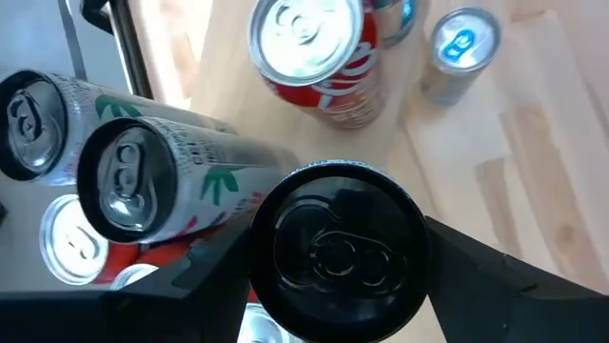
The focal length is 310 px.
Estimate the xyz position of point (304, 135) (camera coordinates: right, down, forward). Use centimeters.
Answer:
(-0.2, -3.3, 26.6)

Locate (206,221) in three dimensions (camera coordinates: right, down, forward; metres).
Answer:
(-0.049, 0.023, 0.150)

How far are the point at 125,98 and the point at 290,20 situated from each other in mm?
111

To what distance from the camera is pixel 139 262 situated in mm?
172

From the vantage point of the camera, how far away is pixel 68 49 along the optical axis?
1.646 metres

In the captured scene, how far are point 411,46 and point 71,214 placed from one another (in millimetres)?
262

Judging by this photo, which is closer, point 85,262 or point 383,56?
point 85,262

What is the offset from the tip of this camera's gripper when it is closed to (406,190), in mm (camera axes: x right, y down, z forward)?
(112, 0, 267)

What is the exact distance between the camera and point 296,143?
0.268 metres

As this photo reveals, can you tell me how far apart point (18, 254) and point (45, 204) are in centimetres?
36.3

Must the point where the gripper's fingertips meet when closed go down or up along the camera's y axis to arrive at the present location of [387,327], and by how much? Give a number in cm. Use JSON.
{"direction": "down", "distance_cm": 2.6}

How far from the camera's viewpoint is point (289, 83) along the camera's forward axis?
140mm

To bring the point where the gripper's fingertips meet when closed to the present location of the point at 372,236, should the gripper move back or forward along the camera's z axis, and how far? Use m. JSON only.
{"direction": "back", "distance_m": 0.018}

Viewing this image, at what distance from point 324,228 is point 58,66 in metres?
2.174

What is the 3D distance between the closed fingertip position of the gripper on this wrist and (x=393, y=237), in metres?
0.024

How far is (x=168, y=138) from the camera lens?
0.127m

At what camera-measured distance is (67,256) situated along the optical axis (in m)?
0.183

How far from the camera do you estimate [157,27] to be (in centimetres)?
48.3

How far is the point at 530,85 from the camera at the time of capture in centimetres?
33.8

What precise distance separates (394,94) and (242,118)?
13.5 cm

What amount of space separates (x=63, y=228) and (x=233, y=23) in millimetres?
217

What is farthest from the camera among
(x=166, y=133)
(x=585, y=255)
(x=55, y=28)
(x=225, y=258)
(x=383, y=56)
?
(x=55, y=28)

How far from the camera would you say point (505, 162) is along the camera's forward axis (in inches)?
13.62

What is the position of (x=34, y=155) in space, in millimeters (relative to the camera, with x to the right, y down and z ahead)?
(-125, -8, 140)

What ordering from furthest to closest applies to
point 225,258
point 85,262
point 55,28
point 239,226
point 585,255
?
point 55,28, point 585,255, point 85,262, point 239,226, point 225,258

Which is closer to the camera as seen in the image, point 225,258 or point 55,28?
point 225,258
